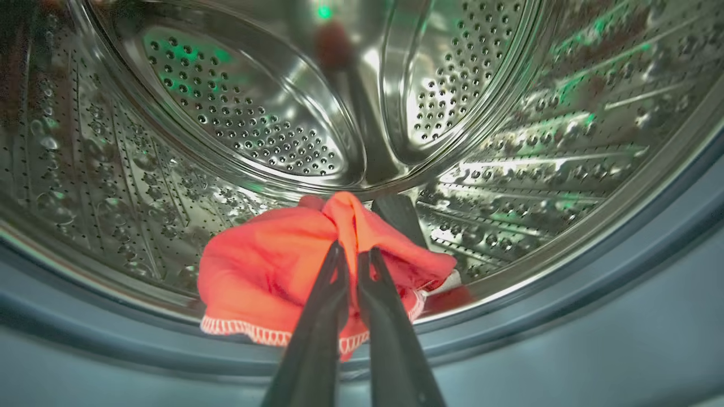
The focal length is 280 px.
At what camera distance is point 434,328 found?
19.5 cm

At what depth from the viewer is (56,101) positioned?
0.200 meters

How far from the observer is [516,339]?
16.6 centimetres

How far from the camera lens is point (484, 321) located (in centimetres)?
18.6

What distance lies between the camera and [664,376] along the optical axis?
10.7cm

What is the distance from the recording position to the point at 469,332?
18.5cm

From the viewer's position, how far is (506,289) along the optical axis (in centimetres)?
19.0

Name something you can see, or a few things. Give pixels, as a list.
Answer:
- steel drum (255, 112)

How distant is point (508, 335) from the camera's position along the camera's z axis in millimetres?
171
